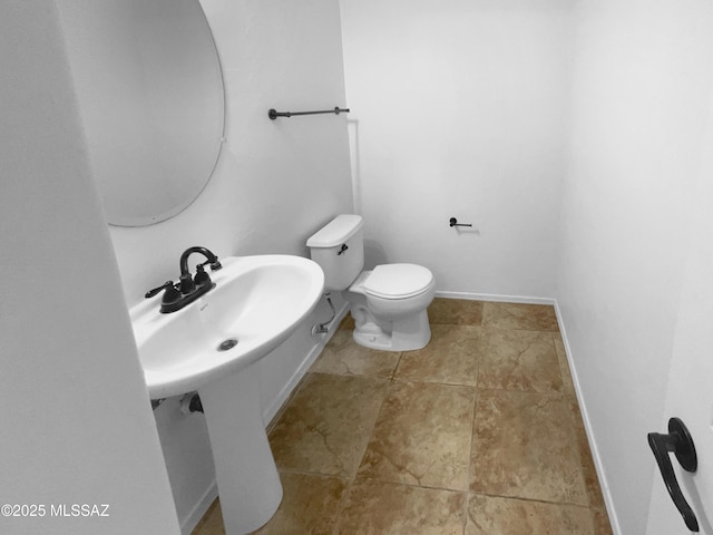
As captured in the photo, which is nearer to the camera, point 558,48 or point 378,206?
point 558,48

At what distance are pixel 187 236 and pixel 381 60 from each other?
1.86 meters

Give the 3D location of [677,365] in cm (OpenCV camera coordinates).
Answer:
(45, 14, 66)

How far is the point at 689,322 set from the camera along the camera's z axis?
0.63 metres

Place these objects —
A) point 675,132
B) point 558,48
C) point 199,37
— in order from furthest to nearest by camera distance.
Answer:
point 558,48 → point 199,37 → point 675,132

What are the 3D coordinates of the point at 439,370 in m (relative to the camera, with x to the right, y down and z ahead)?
(0.44, 0.55, 2.51)

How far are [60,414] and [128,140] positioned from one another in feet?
3.81

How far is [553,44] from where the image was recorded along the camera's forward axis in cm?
261

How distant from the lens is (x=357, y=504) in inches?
68.1

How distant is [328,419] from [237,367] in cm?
117

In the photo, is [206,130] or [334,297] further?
[334,297]

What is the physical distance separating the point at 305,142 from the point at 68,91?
2.05 m

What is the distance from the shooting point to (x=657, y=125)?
45.9 inches

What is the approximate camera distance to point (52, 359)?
0.42 meters

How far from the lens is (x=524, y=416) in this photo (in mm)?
2121

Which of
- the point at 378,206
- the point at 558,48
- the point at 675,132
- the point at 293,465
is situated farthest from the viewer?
the point at 378,206

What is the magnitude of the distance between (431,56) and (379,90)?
1.21 ft

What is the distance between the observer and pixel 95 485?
0.46 m

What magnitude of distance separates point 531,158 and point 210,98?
6.42 ft

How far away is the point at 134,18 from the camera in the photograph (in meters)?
1.39

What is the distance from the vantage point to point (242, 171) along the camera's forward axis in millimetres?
1901

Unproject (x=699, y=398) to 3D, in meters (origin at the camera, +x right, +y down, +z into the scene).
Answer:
(0.43, 0.17, 0.60)

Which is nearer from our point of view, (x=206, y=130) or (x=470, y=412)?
(x=206, y=130)
